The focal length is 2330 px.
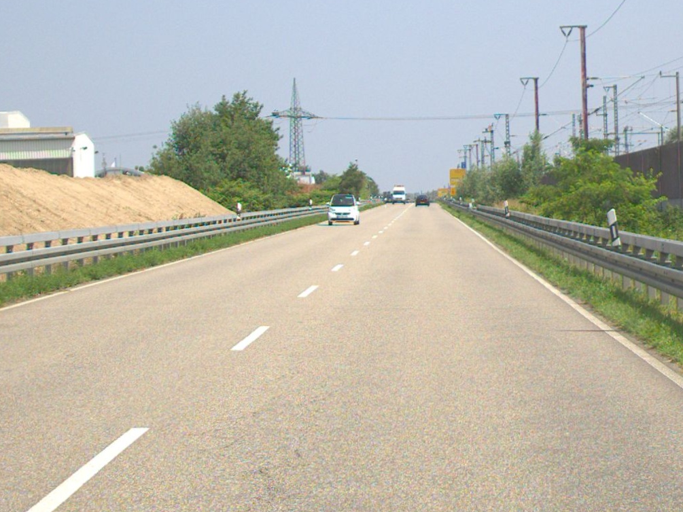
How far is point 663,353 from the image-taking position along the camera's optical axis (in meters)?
21.9

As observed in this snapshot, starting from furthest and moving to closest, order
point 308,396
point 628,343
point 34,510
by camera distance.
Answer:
point 628,343
point 308,396
point 34,510

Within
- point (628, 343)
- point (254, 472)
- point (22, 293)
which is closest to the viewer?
point (254, 472)

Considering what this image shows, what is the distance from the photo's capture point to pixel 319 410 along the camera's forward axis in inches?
639

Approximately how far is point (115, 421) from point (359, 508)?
456 centimetres

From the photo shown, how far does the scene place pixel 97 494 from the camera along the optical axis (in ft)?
38.6

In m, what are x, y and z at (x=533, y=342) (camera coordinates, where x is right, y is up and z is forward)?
(1.96, -0.88, 23.75)

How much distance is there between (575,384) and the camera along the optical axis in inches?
723

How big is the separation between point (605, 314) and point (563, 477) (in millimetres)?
16289

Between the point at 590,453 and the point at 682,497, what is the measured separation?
2013 millimetres

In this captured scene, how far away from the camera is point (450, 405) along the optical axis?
16674mm

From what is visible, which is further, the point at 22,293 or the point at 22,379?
the point at 22,293

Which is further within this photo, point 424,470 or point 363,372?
point 363,372

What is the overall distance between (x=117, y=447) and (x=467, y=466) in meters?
2.22

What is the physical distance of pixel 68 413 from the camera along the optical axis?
16.1 meters

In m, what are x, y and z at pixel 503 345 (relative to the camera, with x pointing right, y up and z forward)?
(1.61, -0.88, 23.08)

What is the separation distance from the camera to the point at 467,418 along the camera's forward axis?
620 inches

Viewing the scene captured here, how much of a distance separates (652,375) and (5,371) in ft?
18.0

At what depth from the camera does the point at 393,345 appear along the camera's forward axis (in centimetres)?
2301

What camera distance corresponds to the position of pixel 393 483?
12312 mm

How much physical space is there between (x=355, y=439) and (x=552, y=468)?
5.98ft

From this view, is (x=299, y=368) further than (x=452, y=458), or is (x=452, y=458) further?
(x=299, y=368)

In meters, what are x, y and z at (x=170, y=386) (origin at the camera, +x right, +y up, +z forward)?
(-1.33, -1.01, 18.15)
